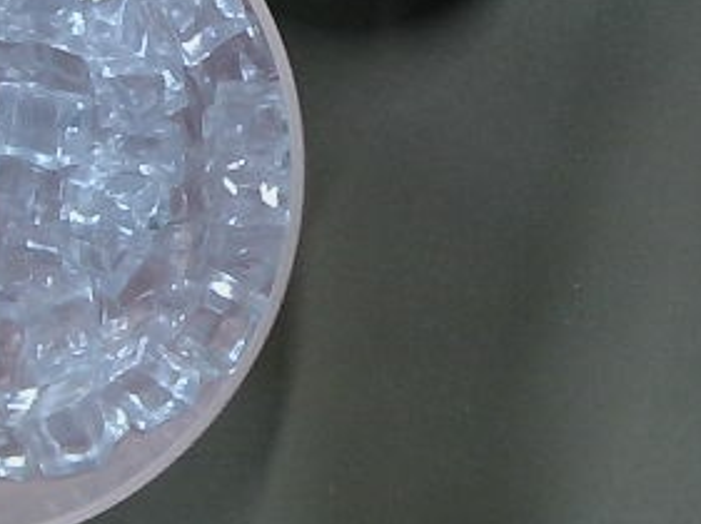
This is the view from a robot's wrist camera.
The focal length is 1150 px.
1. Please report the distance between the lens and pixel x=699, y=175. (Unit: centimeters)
37.6
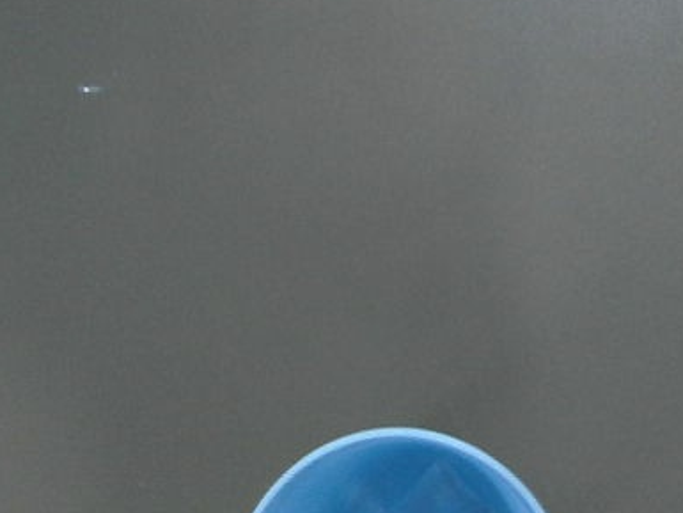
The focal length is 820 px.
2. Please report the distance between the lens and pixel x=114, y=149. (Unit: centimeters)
29.3
